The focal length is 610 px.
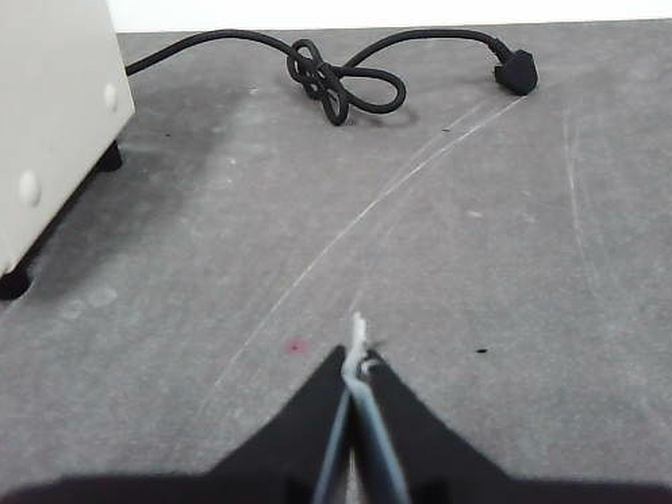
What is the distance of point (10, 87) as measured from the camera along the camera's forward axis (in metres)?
0.300

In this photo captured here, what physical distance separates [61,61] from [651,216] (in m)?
0.357

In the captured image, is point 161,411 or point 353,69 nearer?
point 161,411

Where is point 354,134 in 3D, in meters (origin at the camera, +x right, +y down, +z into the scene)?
(0.015, -0.094, 0.483)

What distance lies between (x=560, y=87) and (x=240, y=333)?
15.42 inches

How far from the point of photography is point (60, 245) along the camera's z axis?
37.4cm

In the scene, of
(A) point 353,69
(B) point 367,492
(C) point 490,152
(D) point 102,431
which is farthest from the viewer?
(A) point 353,69

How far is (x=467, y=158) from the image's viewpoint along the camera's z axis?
1.449 ft

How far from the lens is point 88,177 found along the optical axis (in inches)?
17.42

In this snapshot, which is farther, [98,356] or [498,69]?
[498,69]

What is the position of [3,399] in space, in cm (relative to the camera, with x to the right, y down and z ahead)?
(-14.7, 6.5, 27.8)

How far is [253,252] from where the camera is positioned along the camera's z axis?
1.181 feet

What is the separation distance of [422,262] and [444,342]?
64 mm

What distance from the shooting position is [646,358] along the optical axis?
276 mm

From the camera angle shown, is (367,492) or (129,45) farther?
(129,45)

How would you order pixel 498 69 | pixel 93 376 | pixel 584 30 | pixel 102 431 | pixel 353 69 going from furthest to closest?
pixel 584 30 > pixel 498 69 > pixel 353 69 > pixel 93 376 > pixel 102 431

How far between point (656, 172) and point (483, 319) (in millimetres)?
201

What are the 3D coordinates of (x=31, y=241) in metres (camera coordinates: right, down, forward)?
(-0.157, -0.006, 0.321)

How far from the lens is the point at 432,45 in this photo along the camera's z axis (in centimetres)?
65.3

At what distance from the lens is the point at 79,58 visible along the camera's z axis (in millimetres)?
367

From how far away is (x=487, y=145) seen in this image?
456 mm

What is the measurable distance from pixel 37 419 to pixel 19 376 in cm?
3.1

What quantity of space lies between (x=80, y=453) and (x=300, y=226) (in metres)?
0.180
